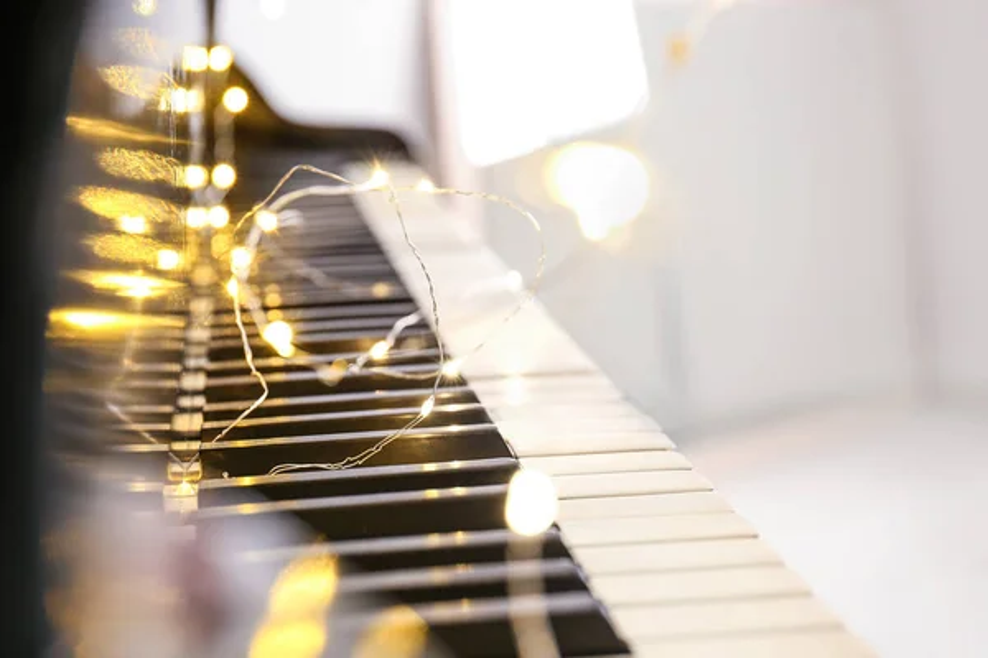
distant one of the light string draped over keys near (397, 326), the white piano key near (720, 617): the light string draped over keys
measured depth of the surface at (623, 492): 38.2cm
farther from lens, the surface at (25, 500) or the surface at (476, 458): the surface at (476, 458)
measured depth of the surface at (381, 520): 36.5cm
